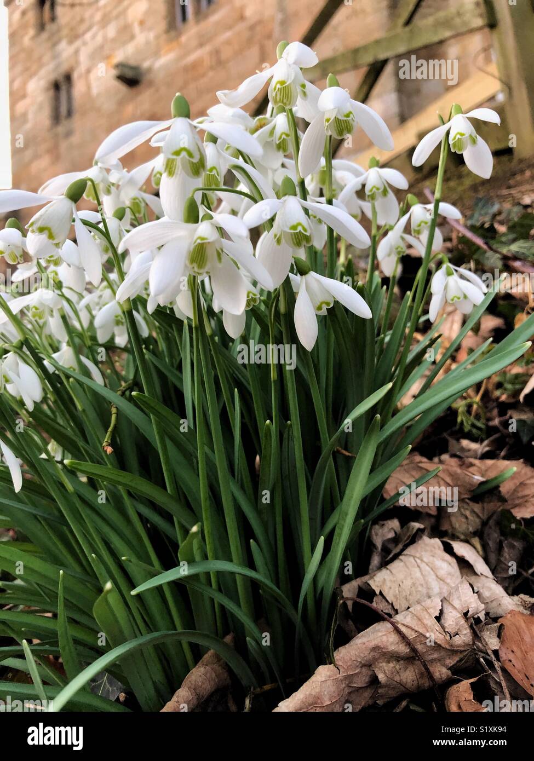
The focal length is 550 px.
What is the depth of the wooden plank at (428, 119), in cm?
63.8
